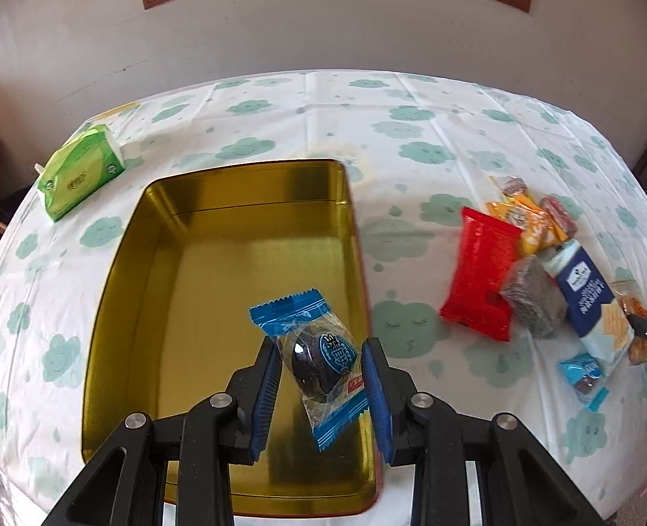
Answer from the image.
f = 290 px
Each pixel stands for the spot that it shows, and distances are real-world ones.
Input: Please compute the straight-line distance between the spot at (212, 360) and the spot at (80, 234).
Output: 248 mm
Input: What depth would a depth sensor at the camera report for the spot at (341, 153)?
Output: 306 mm
Input: distance camera the spot at (389, 337)
Output: 194 mm
Input: distance between the spot at (560, 276) and the spot at (238, 390)?
Output: 248 mm
Input: Compute the depth of the spot at (238, 390) in camera coordinates.
Output: 81 mm
Input: what is distance of the spot at (458, 238) to the camera
Output: 240 mm
Input: Which of these two is further from the camera: the spot at (212, 360), the spot at (80, 234)?
Output: the spot at (80, 234)
